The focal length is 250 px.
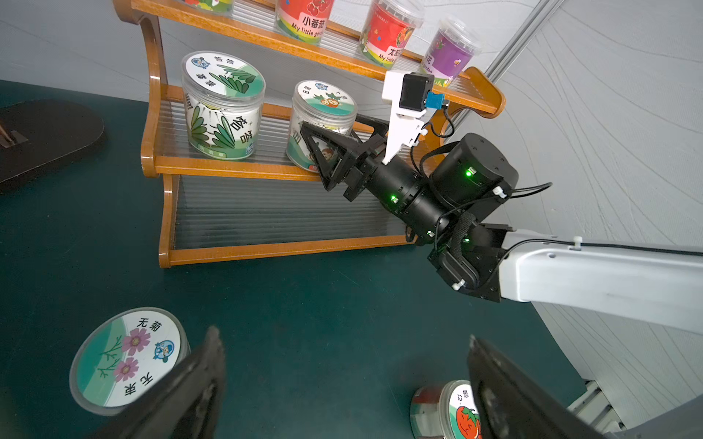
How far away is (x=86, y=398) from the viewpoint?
205mm

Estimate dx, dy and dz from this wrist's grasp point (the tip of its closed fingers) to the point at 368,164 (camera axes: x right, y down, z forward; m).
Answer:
(0.023, -0.099, 0.171)

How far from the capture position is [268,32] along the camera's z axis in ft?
0.802

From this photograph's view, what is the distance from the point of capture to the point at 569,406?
1.614 feet

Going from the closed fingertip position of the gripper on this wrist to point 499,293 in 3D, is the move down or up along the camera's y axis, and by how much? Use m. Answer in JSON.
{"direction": "down", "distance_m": 0.025}

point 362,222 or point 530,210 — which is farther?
point 530,210

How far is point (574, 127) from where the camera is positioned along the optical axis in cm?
58.0

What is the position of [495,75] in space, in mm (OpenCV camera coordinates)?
(436, -378, 726)

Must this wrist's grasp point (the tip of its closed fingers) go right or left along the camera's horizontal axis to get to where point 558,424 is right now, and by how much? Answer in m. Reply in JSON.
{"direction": "right", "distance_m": 0.050}

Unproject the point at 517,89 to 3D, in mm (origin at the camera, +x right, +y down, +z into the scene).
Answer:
(472, -321, 685)

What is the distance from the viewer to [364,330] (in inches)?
16.41

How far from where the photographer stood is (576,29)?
1.887 feet

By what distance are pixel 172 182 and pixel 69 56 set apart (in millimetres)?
324

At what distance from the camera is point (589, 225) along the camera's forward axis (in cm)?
55.7

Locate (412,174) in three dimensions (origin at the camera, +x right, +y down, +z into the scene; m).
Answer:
(0.075, -0.041, 0.284)

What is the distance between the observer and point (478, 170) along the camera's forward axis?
23.3 cm

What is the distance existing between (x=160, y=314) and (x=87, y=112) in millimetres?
401

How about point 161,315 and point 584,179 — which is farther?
point 584,179

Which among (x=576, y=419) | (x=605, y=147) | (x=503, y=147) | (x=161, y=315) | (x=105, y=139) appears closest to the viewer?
(x=576, y=419)

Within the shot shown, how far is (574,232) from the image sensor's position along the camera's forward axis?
1.906 feet

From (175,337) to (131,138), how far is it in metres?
0.383

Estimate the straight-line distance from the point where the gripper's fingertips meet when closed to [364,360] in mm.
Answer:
341

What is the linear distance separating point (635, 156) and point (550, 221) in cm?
19.1

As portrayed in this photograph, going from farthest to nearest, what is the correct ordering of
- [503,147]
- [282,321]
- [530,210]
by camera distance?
1. [503,147]
2. [530,210]
3. [282,321]

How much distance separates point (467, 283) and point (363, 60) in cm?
27.0

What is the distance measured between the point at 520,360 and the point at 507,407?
579mm
